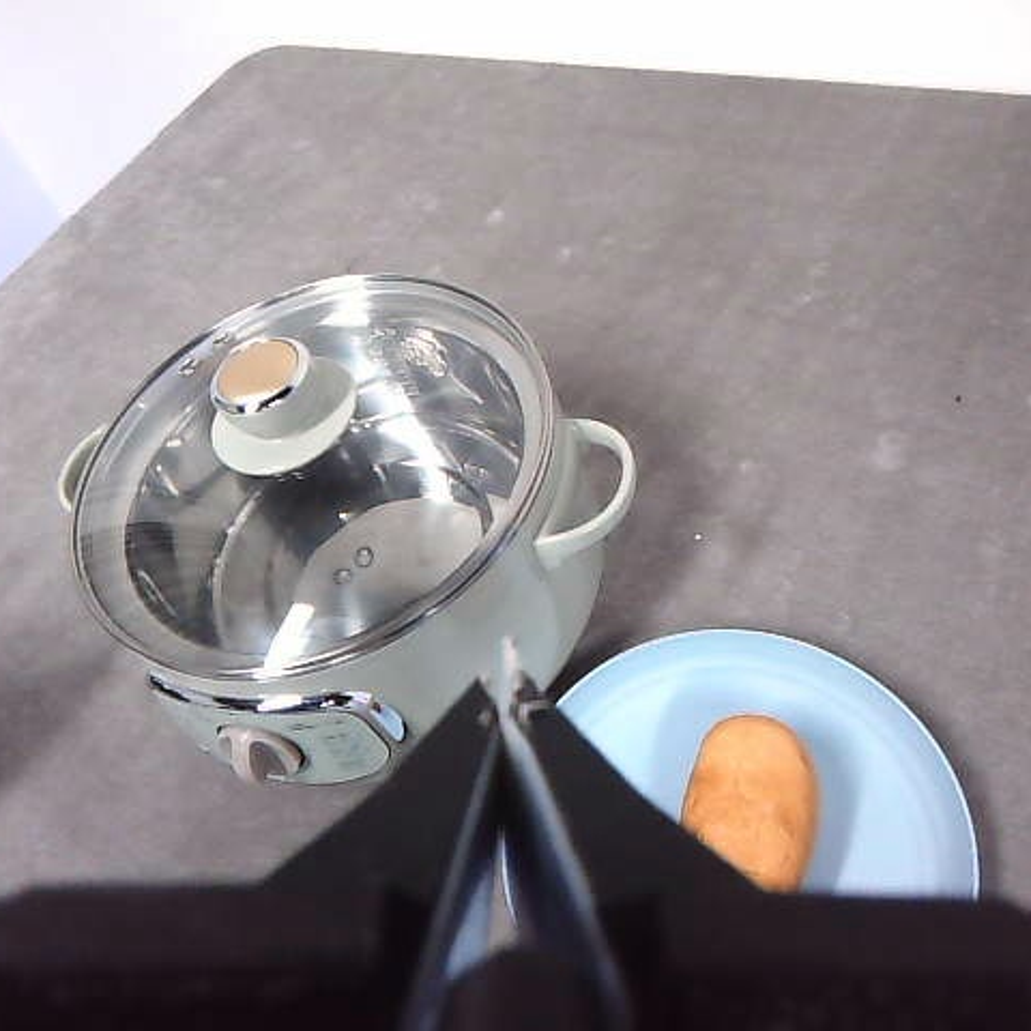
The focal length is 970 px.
Operator: To give the orange-brown potato near (752, 785) more sideways clearance from the knob near (260, 752), which way should the orange-brown potato near (752, 785) be slid in the image, left or right?
Robot: Right.
Operator: With the gripper at the image centre, which of its sides is more likely to bump the knob near (260, 752), right or left?
Robot: Left.
Operator: To push the lid near (252, 495) out of the shot without it ever being centred, should the camera turn left or right?
Robot: Right.
Operator: To crop this photo so the orange-brown potato near (752, 785) is cut out but the lid near (252, 495) stays in, which side should be trimmed: left or right?
Robot: Right.
